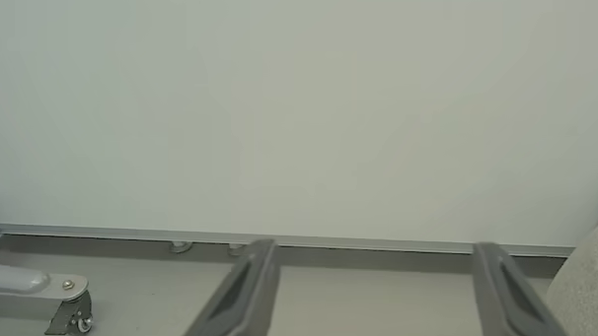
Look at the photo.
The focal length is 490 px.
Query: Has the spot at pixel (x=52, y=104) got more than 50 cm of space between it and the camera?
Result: yep
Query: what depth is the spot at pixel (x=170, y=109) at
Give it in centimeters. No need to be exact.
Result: Roughly 65 cm from the viewpoint.
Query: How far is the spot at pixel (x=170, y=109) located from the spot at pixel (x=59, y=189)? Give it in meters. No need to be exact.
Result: Around 0.24 m.
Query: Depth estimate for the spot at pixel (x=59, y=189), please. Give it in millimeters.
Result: Approximately 761 mm.
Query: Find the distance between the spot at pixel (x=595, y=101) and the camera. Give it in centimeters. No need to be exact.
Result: About 53 cm.
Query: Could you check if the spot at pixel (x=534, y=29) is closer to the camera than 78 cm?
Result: yep
